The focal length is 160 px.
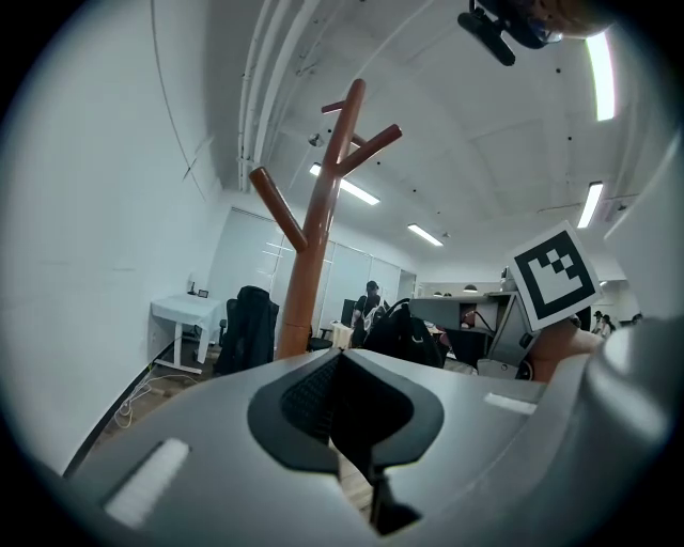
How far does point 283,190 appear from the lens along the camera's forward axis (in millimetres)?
2938

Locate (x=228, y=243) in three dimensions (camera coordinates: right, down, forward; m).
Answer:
(-1.997, -0.502, 2.475)

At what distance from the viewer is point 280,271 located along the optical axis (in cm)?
296.5

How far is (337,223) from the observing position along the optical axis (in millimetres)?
3600

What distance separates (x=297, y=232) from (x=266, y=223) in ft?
10.183

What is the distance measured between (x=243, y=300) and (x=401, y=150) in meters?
3.265

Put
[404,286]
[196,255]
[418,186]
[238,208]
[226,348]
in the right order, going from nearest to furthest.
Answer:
[226,348]
[196,255]
[238,208]
[418,186]
[404,286]

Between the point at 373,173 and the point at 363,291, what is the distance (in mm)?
2704

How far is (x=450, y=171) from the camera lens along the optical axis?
243.4 centimetres

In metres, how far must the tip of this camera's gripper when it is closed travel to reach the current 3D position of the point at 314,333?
3.483

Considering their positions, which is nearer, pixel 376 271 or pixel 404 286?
pixel 376 271

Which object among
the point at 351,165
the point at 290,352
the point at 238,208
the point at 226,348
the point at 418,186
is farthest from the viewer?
the point at 418,186

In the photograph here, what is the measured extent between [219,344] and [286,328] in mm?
2226

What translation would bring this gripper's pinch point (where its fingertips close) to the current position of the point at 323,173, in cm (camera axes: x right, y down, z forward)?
(-3.2, -17.9, 7.7)

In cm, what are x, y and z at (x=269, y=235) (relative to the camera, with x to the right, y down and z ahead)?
(-135.4, -68.0, 285.4)

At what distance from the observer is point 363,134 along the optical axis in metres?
2.142

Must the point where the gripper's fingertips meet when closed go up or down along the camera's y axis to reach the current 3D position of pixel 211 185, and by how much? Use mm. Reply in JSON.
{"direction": "up", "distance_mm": 1308}

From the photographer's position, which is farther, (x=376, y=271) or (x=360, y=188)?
(x=376, y=271)

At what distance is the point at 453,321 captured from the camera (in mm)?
153

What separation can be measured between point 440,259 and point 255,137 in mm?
5451

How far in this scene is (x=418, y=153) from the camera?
2.280 meters

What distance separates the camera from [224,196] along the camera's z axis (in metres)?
2.381

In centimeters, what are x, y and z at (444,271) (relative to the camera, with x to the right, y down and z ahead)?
(318.5, 1.2, 452.6)

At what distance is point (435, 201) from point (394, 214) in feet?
3.825

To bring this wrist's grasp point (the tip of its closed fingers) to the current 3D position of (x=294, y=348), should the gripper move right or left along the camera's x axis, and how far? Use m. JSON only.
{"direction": "left", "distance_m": 0.058}

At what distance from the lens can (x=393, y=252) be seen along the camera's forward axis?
4.573 m

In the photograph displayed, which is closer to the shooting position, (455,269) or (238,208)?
(238,208)
